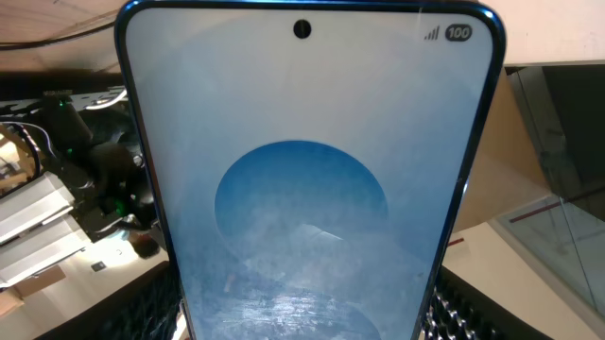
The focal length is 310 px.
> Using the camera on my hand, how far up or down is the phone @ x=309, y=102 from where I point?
5.5 cm up
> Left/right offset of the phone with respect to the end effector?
0.2 cm to the right
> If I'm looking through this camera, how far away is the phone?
~7.0 cm
